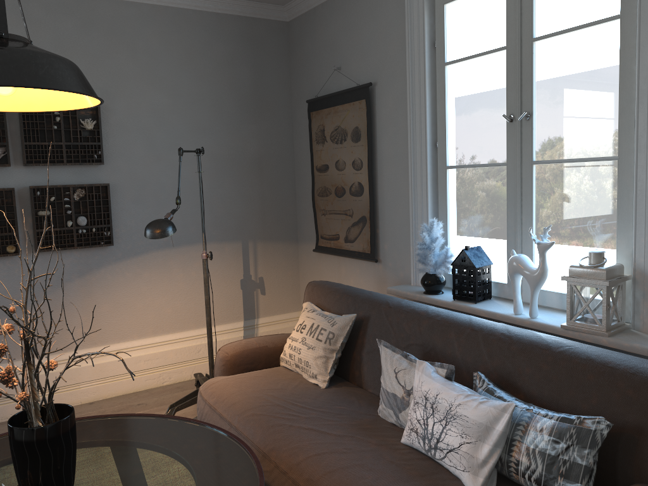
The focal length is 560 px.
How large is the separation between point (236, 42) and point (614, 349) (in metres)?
3.24

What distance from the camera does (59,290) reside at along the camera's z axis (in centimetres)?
364

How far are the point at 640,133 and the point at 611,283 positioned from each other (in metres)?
0.58

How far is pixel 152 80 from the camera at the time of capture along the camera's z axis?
152 inches

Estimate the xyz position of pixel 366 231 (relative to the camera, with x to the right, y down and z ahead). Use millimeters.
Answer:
(279, -49, 3671)

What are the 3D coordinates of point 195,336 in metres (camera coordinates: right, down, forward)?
(-0.94, 0.72, 4.13)

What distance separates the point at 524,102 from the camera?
263 cm

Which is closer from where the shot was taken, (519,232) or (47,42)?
(519,232)

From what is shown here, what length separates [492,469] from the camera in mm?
1733

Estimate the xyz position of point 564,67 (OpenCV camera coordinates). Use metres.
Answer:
(1.05, -0.75, 2.45)

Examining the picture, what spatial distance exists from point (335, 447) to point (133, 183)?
251 cm

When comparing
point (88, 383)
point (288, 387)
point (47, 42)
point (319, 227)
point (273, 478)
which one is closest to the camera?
point (273, 478)

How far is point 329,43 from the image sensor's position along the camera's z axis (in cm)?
391

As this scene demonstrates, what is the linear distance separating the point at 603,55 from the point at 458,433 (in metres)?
1.63

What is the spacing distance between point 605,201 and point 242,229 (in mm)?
2651

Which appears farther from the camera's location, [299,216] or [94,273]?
[299,216]

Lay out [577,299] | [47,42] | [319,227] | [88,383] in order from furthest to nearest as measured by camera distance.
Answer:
[319,227]
[88,383]
[47,42]
[577,299]

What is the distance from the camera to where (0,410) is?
347 cm

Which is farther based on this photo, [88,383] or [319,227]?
[319,227]

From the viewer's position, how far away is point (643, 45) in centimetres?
210

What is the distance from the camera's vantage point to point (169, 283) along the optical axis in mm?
4018

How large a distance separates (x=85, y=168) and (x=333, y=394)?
2.27 m

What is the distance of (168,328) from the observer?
13.2 feet
